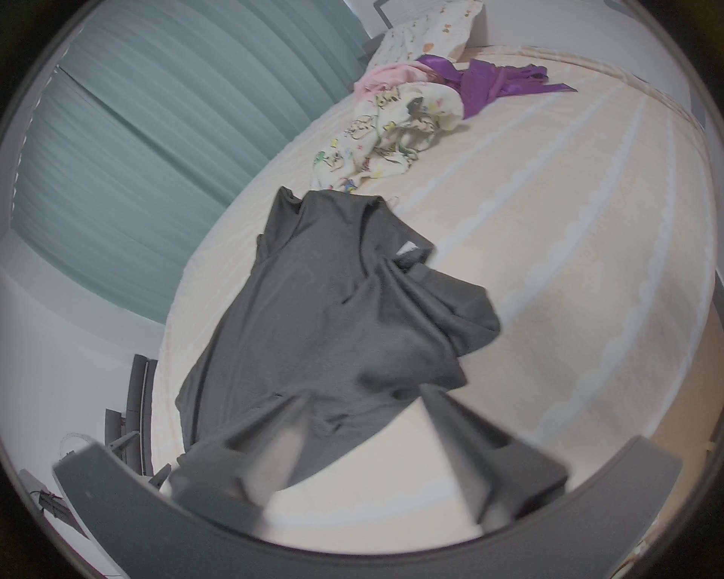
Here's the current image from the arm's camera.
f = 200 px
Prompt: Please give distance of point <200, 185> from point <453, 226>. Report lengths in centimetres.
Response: The distance is about 176 centimetres.

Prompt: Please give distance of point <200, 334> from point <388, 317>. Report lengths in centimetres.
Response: The distance is about 50 centimetres.

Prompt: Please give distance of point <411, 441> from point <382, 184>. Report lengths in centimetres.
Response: The distance is about 29 centimetres.

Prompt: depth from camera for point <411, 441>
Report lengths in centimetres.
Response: 11 centimetres or so.

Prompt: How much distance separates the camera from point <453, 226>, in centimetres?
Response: 17 centimetres.

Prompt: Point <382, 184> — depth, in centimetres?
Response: 25 centimetres or so.

